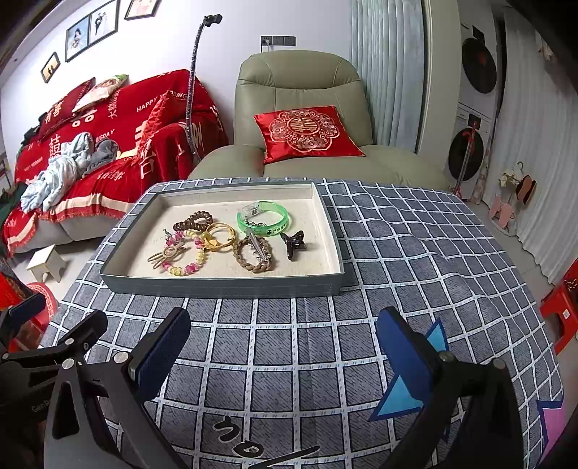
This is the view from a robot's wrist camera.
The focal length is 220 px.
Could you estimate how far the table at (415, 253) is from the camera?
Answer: 0.273 m
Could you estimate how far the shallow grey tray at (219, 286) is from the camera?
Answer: 0.212 m
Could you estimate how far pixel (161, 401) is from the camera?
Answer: 0.138 m
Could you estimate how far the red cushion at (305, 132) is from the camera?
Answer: 0.839 m
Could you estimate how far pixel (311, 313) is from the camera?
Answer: 0.214 m
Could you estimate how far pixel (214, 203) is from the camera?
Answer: 0.376 m
